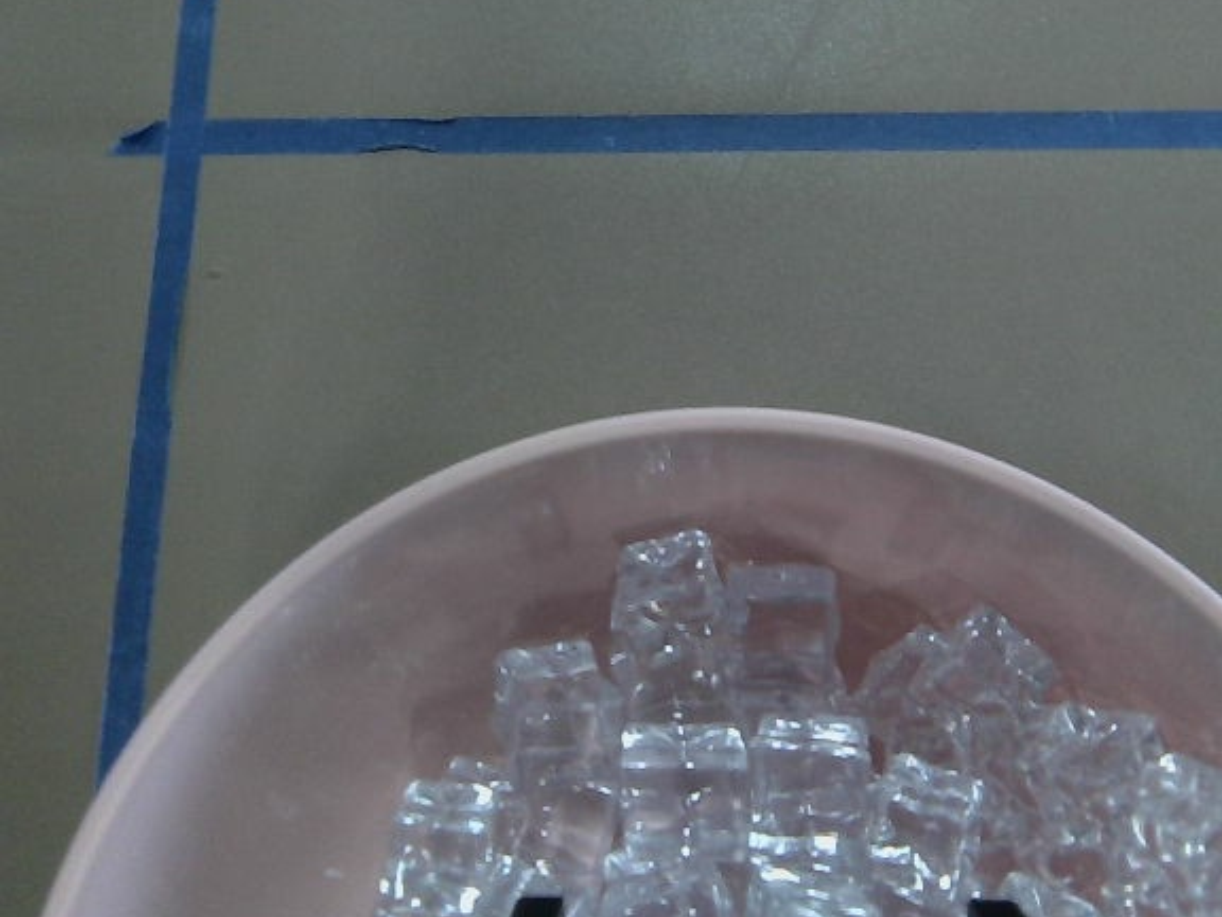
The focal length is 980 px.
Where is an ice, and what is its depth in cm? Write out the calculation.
Pixel: (686, 773)
Endpoints: (622, 792), (747, 792)
Size in pixels = 747 − 622 = 125 px
Real size ≈ 2.4 cm
Distance = focal length × real size / size in pixels = 980 × 2.4 / 125 = 18.8 cm
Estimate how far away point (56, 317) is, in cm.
25.7
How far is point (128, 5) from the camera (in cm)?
27.0
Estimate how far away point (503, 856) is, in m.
0.189
